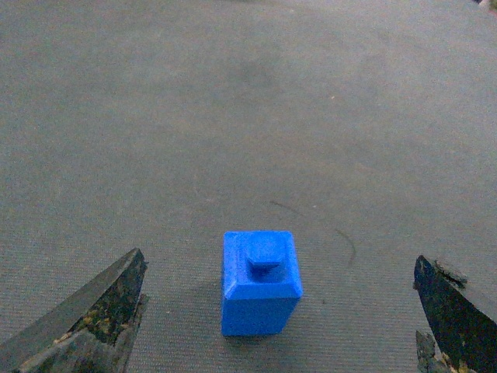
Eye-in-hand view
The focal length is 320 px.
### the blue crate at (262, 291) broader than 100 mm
Nope

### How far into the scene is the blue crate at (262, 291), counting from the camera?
17.4 cm

